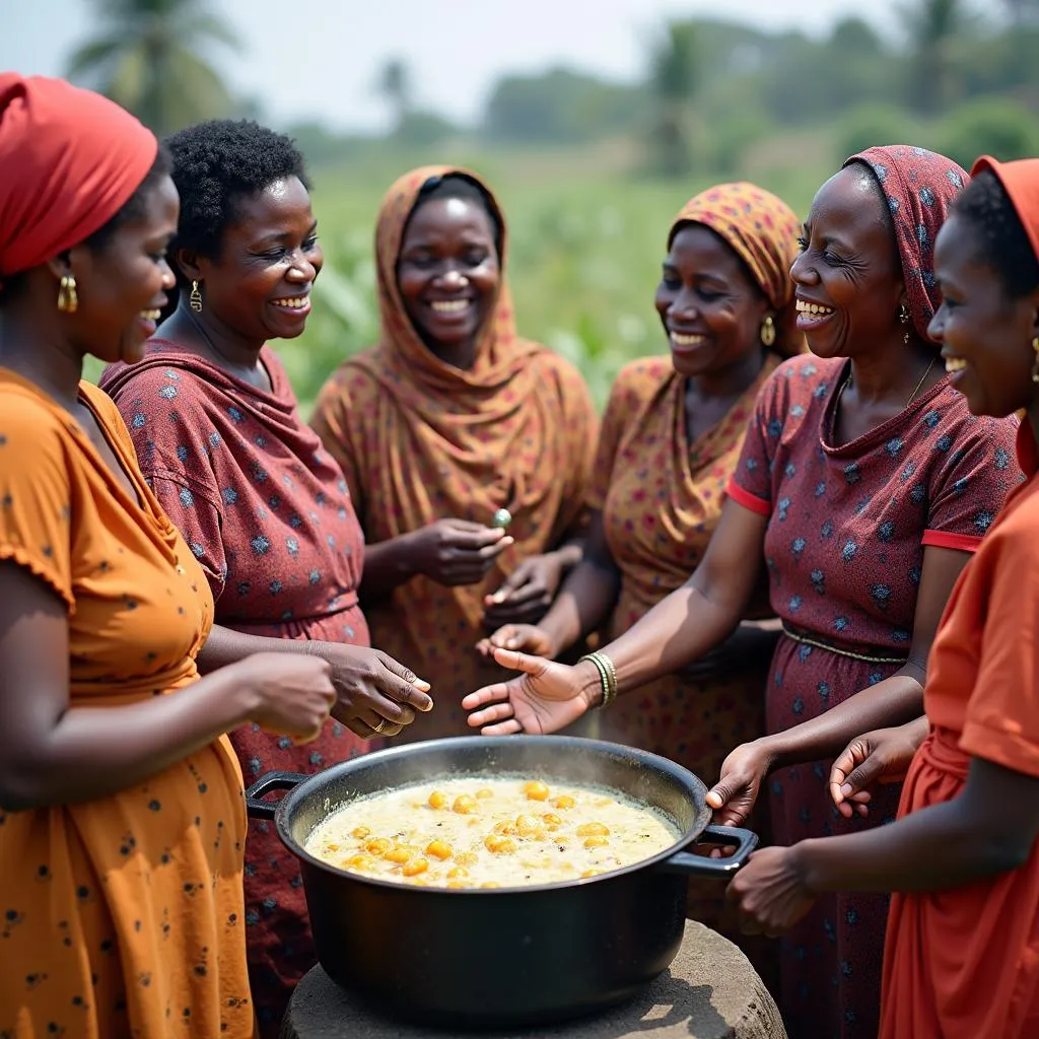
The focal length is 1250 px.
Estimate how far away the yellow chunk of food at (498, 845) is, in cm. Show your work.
Endpoints: (484, 844), (516, 846)
Actual span: about 7.3 cm
Span in the image = sqrt((516 - 484)^2 + (846 - 844)^2) = 32 px
Depth = focal length * actual span / span in the image = 1250 * 7.3 / 32 = 285.2 cm
